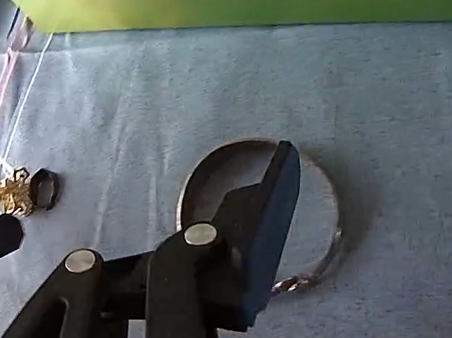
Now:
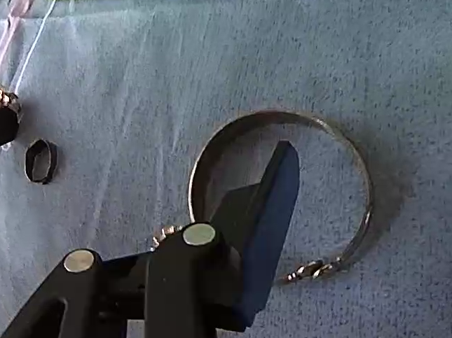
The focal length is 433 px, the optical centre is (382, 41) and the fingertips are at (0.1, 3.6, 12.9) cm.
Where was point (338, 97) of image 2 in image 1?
[311, 125]
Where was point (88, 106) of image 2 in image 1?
[86, 137]
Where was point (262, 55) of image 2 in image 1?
[242, 87]
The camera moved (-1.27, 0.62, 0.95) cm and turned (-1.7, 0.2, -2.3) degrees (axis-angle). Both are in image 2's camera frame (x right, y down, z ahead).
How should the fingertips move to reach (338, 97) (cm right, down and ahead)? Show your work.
Match in image 1: (311, 125)
Lens distortion: small
With the camera's turn undone = (311, 125) rotated by (1.7, -0.2, 2.3) degrees = (307, 109)
Parallax in x = 307 − 338 = -31 px
Pixels from centre = 307 − 382 = -75 px
Depth = (focal length × move right − pixels from centre × move ahead) ÷ parallax = (433 × (-1.27) − (-75) × 0.95) ÷ (-31) = (-549.91 − (-71.25)) ÷ (-31) = -478.66 ÷ (-31) = 15.4 cm
Right of the camera = (x − centre x) × depth ÷ focal length = (338 − 382) × 15.4 ÷ 433 = -1.6 cm
Down from the camera = (y − centre y) × depth ÷ focal length = (97 − 41) × 15.4 ÷ 433 = 2.0 cm
From the fingertips = (right, down, depth) − fingertips = (-1.6, 2.0, 15.4) − (0.1, 3.6, 12.9) = (-1.7, -1.6, 2.5) cm
Between the fingers? no
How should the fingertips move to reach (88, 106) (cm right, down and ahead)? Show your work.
Match in image 1: (86, 137)
Lens distortion: too large to triangulate
Depth ≈ 16.1 cm
Right of the camera ≈ -13.3 cm
Down from the camera ≈ 2.9 cm
From the fingertips = (right, down, depth) − fingertips = (-13.3, 2.9, 16.1) − (0.1, 3.6, 12.9) = (-13.4, -0.7, 3.2) cm
Between the fingers? no
